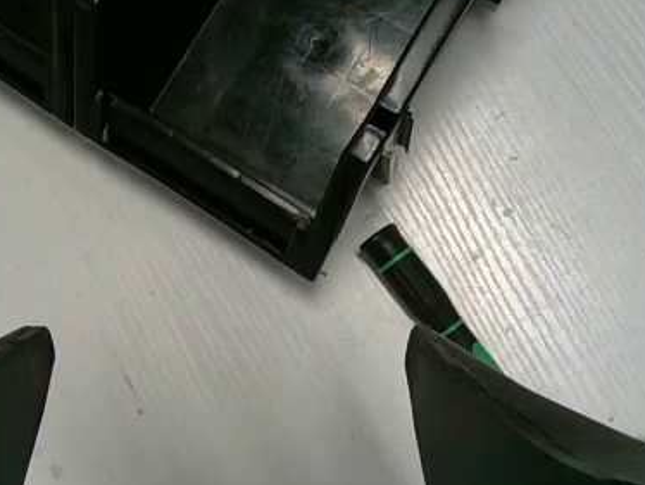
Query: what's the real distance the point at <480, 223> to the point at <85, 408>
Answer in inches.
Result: 7.5
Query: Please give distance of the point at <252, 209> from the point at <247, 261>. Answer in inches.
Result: 1.6
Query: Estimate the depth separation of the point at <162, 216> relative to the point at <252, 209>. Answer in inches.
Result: 1.6
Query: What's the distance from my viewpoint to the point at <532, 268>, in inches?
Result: 11.2
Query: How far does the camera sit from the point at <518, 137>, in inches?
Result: 11.5
